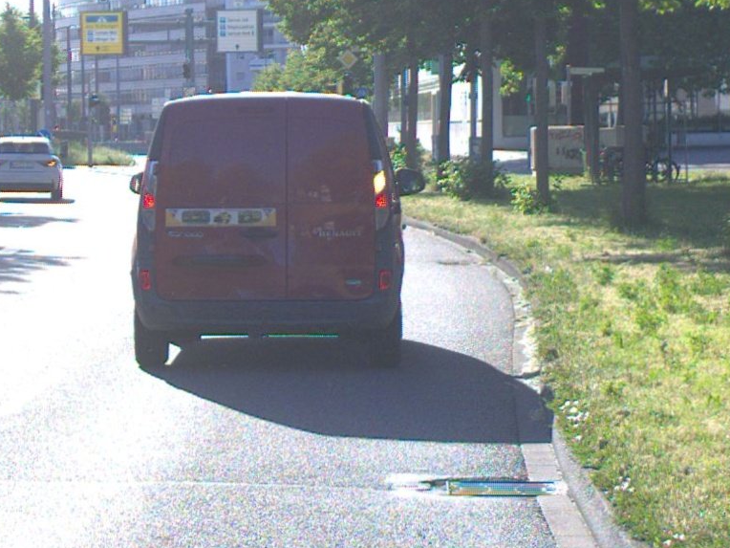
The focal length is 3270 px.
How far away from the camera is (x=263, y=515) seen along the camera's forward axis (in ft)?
45.1

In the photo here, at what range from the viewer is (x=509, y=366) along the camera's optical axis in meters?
22.1

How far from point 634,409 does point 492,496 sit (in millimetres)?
1594

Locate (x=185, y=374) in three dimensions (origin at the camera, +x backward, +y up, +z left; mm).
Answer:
(-20826, -635, 1141)

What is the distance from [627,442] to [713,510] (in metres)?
2.48

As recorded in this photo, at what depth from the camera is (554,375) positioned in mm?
21100

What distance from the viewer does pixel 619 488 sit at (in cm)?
1346

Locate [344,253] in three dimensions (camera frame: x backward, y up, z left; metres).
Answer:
(-20.29, 0.12, 0.12)

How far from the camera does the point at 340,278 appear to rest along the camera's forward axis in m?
20.2

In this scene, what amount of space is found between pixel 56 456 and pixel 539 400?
446 centimetres

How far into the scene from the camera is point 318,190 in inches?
797

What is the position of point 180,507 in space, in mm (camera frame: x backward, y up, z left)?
(-13888, -982, 785)

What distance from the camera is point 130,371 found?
21.7 metres

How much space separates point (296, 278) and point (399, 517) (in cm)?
648

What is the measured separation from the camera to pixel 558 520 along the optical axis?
548 inches

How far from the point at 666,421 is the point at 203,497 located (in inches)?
91.6

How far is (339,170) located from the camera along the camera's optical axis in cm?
2030
